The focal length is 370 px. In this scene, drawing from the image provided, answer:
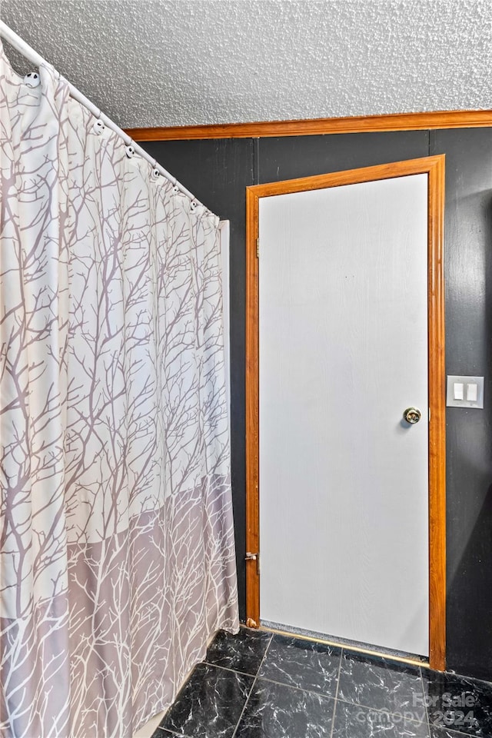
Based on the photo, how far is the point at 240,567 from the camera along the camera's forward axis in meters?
1.78

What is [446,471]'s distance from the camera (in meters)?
1.54

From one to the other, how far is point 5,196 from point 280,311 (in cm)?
118

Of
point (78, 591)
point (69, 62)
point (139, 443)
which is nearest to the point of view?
point (78, 591)

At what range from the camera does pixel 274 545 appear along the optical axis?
1733 millimetres

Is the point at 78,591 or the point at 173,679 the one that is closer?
the point at 78,591

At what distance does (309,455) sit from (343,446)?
156 millimetres

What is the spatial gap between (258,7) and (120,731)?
211 centimetres

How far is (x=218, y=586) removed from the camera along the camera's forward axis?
1.65m

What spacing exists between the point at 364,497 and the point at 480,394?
637 millimetres

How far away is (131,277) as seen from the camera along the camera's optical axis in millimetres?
1120

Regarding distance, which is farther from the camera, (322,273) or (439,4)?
(322,273)

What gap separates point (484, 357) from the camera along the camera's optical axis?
151cm

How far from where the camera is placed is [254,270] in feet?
5.76

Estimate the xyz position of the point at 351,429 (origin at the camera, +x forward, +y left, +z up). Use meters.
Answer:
(1.63, -0.46, -0.26)

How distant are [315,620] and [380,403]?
1023mm

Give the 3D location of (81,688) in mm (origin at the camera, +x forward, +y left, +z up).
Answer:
(971, 427, -831)

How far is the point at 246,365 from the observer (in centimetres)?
178

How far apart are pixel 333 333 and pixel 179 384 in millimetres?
718

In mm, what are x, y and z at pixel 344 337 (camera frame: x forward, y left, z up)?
(1637, -430, 140)

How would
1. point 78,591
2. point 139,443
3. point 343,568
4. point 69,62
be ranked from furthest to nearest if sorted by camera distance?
point 343,568
point 69,62
point 139,443
point 78,591

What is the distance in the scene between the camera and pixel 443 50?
1260mm

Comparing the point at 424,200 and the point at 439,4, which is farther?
the point at 424,200
